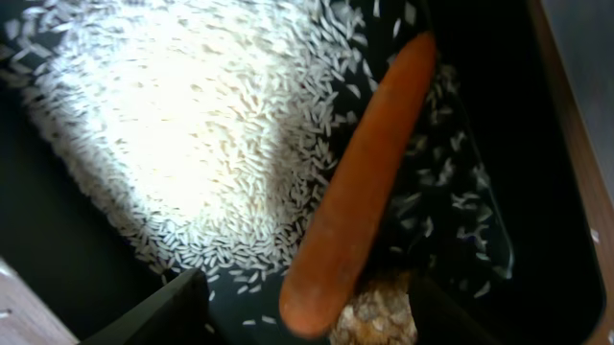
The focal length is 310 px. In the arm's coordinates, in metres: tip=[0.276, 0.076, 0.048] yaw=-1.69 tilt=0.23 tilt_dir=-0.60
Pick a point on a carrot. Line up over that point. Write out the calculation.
Carrot: at (329, 262)
Spot straight below the gripper: (295, 215)
Error right in the picture ~ 0.012 m
Error up in the picture ~ -0.011 m
Picture right, in the arm's axes = (cos(yaw), sin(yaw)) = (cos(-1.69), sin(-1.69)) = (-0.119, -0.993)
Picture up, in the arm's axes = (-sin(yaw), cos(yaw)) = (0.993, -0.119)
Move = error right * picture right + error up * picture up = 0.012 * (-0.119, -0.993) + (-0.011) * (0.993, -0.119) = (-0.012, -0.011) m
Goal = tip + move = (0.276, 0.076) + (-0.012, -0.011) = (0.264, 0.065) m
Distance to move = sqrt((-0.012)**2 + (-0.011)**2) = 0.016 m
Lined up before the move (within 0.02 m)? 0.016 < 0.02, so yes
